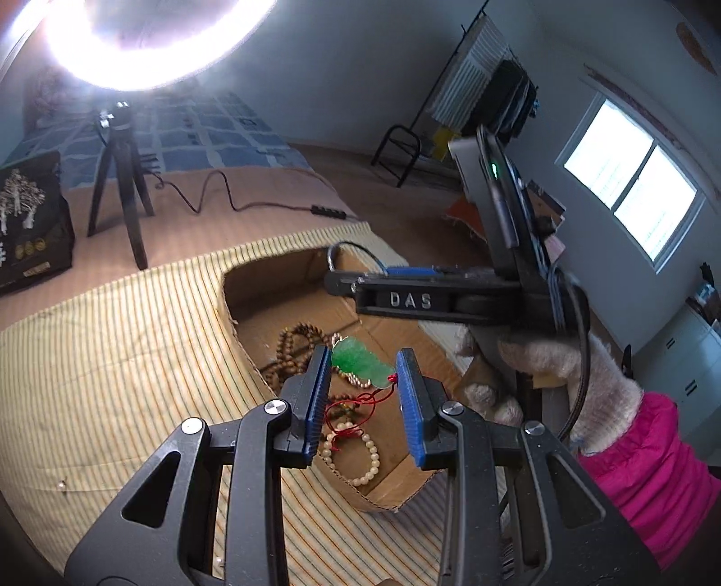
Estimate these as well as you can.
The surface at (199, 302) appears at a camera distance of 0.27 m.
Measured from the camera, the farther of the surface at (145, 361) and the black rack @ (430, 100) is the black rack @ (430, 100).
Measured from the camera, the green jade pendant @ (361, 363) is 0.12 m away.
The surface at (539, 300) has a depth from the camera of 0.11 m.
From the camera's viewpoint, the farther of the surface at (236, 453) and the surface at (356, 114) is the surface at (356, 114).
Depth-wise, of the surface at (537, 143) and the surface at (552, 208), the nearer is the surface at (552, 208).
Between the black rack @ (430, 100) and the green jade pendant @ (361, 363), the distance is 1.99 m.
